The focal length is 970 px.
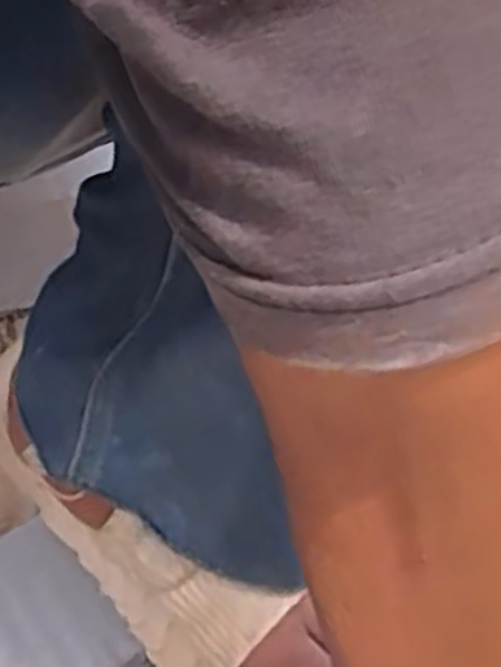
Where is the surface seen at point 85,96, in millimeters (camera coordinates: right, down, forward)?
(-57, -82, 335)

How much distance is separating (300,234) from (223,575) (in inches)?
10.91

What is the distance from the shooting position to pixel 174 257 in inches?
12.68

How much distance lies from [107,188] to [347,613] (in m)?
0.198

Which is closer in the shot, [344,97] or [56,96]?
[344,97]

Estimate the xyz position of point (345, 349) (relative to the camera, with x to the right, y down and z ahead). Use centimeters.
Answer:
(1.4, 0.2, 14.0)

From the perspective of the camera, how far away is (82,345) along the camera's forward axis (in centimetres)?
37.1

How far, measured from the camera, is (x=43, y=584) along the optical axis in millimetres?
475

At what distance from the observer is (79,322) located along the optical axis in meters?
0.369

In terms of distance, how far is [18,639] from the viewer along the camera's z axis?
0.459 m

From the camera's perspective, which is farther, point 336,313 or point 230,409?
point 230,409

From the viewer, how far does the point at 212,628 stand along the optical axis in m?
0.387

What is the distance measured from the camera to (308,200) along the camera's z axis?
0.129m

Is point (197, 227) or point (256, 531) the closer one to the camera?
point (197, 227)

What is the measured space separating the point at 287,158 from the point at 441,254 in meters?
0.025

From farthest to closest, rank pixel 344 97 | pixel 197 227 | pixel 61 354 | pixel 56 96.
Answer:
pixel 61 354, pixel 56 96, pixel 197 227, pixel 344 97

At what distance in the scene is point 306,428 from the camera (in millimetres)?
167

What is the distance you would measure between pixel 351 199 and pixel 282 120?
14 millimetres

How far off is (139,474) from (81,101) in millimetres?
147

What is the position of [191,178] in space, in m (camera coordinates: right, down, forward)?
(-0.008, -0.022, 0.138)

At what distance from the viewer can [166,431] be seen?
368 millimetres

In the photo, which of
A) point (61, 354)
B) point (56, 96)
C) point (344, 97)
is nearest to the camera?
point (344, 97)
